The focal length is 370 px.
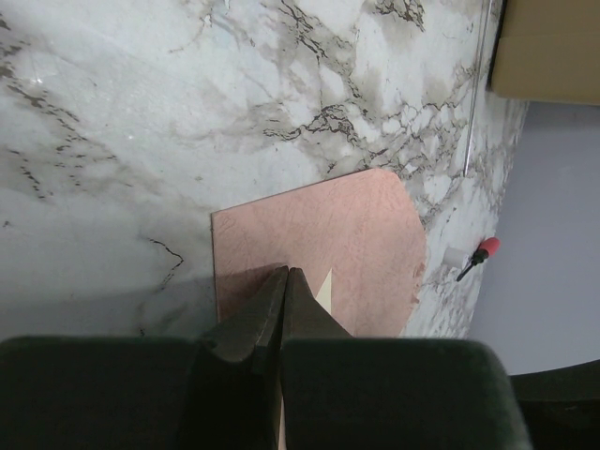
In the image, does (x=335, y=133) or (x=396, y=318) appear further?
(x=396, y=318)

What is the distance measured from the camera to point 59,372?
0.032 metres

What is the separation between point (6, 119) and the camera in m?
0.069

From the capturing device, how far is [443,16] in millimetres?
232

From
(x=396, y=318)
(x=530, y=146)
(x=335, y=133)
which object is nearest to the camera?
(x=335, y=133)

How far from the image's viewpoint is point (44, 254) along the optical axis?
0.080m

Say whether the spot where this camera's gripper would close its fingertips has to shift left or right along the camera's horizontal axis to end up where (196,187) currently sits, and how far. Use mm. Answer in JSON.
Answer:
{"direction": "left", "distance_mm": 25}

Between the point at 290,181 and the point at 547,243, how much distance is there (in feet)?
2.301

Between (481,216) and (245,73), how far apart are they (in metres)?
0.493

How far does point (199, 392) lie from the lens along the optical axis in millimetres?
39

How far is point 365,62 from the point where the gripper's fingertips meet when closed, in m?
0.104

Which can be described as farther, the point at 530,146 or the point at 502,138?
the point at 530,146

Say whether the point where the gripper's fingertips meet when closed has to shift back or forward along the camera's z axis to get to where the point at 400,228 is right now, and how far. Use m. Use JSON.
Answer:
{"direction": "forward", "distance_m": 0.104}

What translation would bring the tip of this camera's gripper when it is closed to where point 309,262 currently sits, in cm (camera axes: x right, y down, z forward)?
(1.0, -0.4, 1.9)

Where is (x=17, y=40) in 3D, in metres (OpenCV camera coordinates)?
(-0.053, -0.035, 0.068)

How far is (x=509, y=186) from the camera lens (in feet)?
2.298

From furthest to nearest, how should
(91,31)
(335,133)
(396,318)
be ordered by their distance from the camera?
(396,318)
(335,133)
(91,31)

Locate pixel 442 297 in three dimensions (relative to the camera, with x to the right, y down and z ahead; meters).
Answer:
(0.166, 0.081, 0.437)

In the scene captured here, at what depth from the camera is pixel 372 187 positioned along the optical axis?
20.3 cm

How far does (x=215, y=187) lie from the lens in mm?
115

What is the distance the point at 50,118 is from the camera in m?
0.075

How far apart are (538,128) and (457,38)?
20.78 inches

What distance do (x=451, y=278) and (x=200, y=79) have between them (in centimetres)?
42.4

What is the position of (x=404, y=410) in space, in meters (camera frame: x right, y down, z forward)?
(0.008, 0.015, 0.030)

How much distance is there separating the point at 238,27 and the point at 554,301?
2.520 ft

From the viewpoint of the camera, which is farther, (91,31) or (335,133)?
(335,133)

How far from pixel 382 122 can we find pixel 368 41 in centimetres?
4.4
